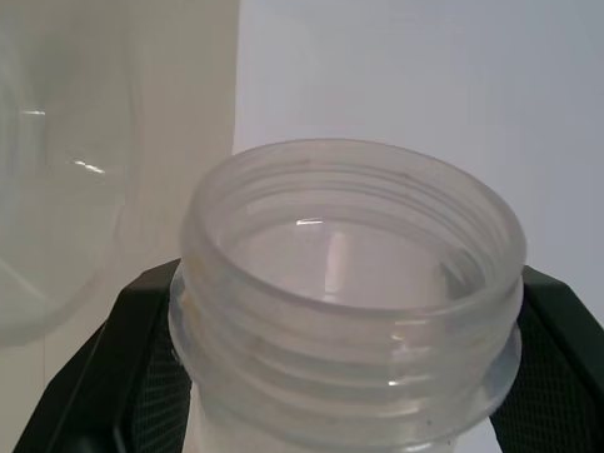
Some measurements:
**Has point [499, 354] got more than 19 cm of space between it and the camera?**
no

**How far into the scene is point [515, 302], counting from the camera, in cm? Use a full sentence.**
Point [515, 302] appears at a camera distance of 7.8 cm.

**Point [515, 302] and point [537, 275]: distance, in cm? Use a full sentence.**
As the crow flies, point [515, 302] to point [537, 275] is 0.6 cm.

